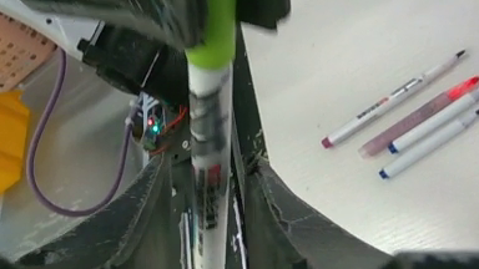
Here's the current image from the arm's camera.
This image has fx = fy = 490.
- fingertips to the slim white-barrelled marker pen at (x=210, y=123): 1.5 inches
